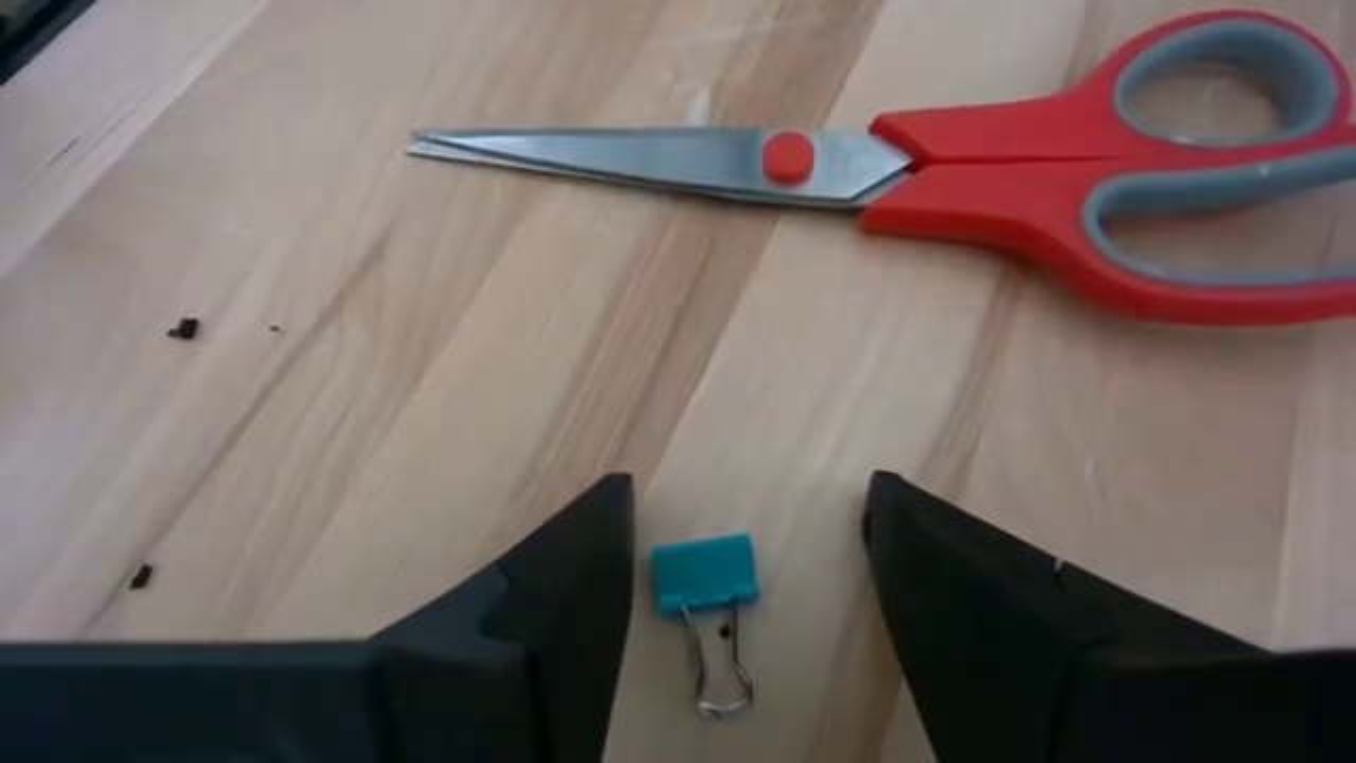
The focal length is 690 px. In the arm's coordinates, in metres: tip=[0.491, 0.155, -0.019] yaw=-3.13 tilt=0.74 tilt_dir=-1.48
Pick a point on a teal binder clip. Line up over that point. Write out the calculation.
Teal binder clip: pixel (704, 577)
Where the gripper would land: (746, 502)
Offset right in the picture ≈ -0.007 m
Offset up in the picture ≈ -0.012 m
Picture right, in the arm's axes = (cos(yaw), sin(yaw)) = (cos(-3.13), sin(-3.13)) = (-1.000, -0.012)
Picture up, in the arm's axes = (-sin(yaw), cos(yaw)) = (0.012, -1.000)
Move = offset right × picture right + offset up × picture up = -0.007 × (-1.000, -0.012) + (-0.012) × (0.012, -1.000) = (0.007, 0.012) m
New position = tip + move = (0.491, 0.155) + (0.007, 0.012) = (0.498, 0.167) m
Distance to move = √(0.007² + 0.012²) = 0.014 m
Lined up to begin with (within 0.02 m)? 0.014 < 0.02, so yes
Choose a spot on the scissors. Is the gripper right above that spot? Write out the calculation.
Scissors: pixel (1018, 170)
Where the gripper would land: (746, 502)
Offset right in the picture ≈ 0.048 m
Offset up in the picture ≈ 0.053 m
Picture right, in the arm's axes = (cos(yaw), sin(yaw)) = (cos(-3.13), sin(-3.13)) = (-1.000, -0.012)
Picture up, in the arm's axes = (-sin(yaw), cos(yaw)) = (0.012, -1.000)
Move = offset right × picture right + offset up × picture up = 0.048 × (-1.000, -0.012) + 0.053 × (0.012, -1.000) = (-0.047, -0.054) m
New position = tip + move = (0.491, 0.155) + (-0.047, -0.054) = (0.444, 0.101) m
Distance to move = √((-0.047)² + (-0.054)²) = 0.072 m
Lined up (within 0.02 m)? 0.072 ≥ 0.02, so no
